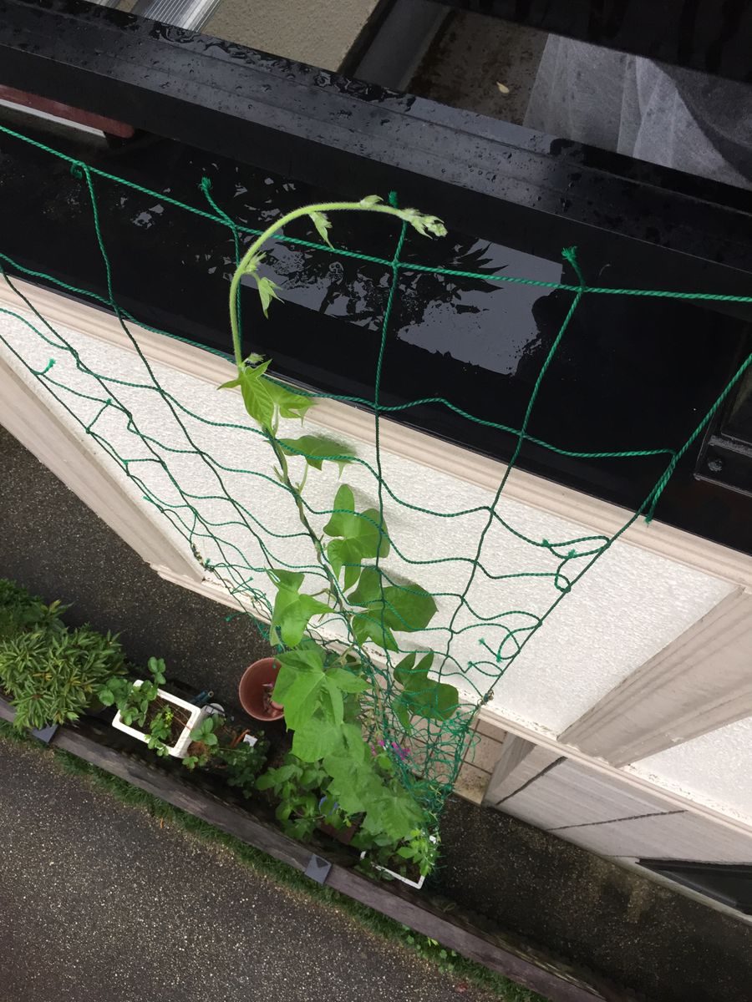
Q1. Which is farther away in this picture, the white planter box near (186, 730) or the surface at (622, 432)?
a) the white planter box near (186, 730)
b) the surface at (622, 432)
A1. a

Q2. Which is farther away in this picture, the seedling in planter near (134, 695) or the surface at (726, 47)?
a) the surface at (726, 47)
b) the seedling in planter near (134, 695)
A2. b

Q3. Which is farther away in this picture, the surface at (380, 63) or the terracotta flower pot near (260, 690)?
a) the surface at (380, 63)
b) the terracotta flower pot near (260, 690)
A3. b

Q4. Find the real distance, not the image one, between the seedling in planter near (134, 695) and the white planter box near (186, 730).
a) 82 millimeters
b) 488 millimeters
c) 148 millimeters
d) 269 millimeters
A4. d

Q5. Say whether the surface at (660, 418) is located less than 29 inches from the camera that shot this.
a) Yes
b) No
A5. b

